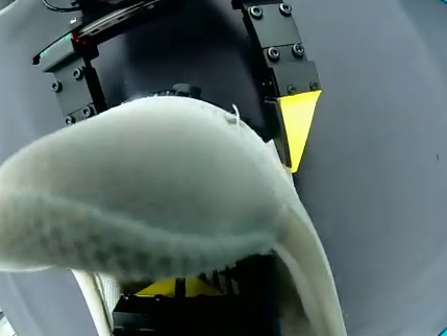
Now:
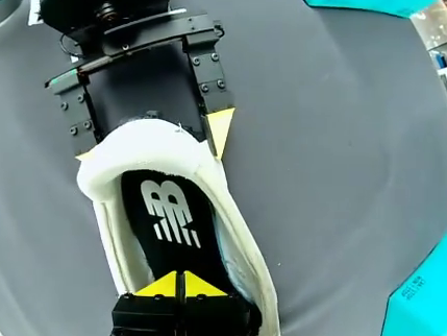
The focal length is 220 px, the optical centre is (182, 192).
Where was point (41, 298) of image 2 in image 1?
[51, 313]
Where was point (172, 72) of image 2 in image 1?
[219, 42]
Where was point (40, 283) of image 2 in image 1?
[50, 298]
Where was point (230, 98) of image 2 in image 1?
[314, 74]
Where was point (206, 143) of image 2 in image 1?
[273, 145]
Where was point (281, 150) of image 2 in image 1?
[369, 162]
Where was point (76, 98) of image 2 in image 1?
[72, 74]
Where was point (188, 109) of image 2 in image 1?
[243, 92]
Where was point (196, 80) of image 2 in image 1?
[258, 44]
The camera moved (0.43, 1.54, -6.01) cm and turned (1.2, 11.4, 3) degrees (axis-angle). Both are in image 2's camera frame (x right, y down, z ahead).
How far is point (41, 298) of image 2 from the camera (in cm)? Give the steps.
Same point in image 1: (51, 313)
Lens distortion: too large to triangulate
Estimated depth ≈ 21.7 cm
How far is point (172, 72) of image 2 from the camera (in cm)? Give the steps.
Same point in image 1: (219, 42)
Lens distortion: too large to triangulate
Estimated depth ≈ 17.9 cm
